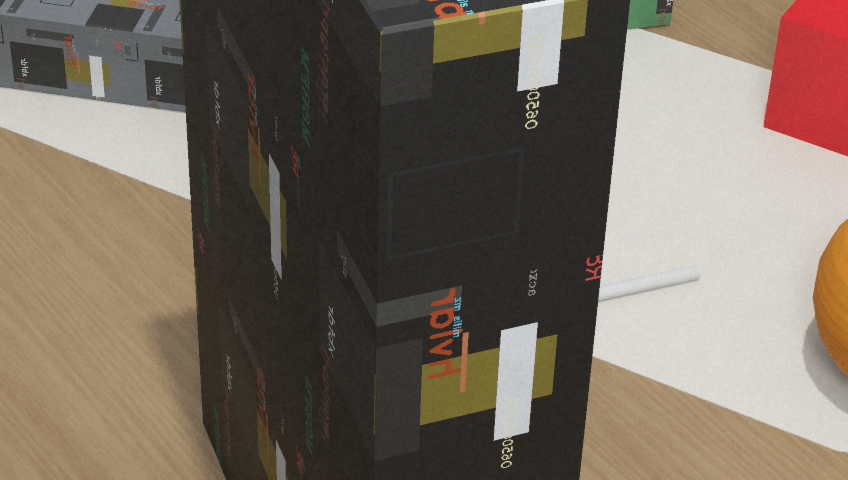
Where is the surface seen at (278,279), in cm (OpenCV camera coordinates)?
(-4.1, 1.1, 57.3)

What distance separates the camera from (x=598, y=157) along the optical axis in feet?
1.558

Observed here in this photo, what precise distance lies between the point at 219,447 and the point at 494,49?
1.011 ft

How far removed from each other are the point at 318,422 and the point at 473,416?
0.064m

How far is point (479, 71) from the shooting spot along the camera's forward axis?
1.465 feet

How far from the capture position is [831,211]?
2.787ft

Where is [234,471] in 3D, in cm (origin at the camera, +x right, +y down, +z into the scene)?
(-6.5, 8.0, 69.8)

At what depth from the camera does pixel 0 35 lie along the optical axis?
2.905 feet

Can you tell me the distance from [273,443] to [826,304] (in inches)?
8.87

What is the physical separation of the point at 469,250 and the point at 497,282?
0.014 metres

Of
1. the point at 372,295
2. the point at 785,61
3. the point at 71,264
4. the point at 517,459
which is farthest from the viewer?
the point at 785,61

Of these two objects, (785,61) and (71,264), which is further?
(785,61)

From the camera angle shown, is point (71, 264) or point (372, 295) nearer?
point (372, 295)

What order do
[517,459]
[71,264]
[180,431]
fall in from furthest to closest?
[71,264] > [180,431] > [517,459]

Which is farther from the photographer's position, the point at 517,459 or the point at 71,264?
the point at 71,264

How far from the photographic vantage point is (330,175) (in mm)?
495

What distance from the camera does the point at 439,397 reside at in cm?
50.5

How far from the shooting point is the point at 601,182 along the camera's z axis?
1.575 ft

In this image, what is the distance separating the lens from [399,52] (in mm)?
436

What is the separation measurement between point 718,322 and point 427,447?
0.986 feet

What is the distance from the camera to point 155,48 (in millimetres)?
873

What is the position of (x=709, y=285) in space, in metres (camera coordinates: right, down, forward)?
(0.114, 0.018, 0.809)

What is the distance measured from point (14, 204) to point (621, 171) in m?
0.255
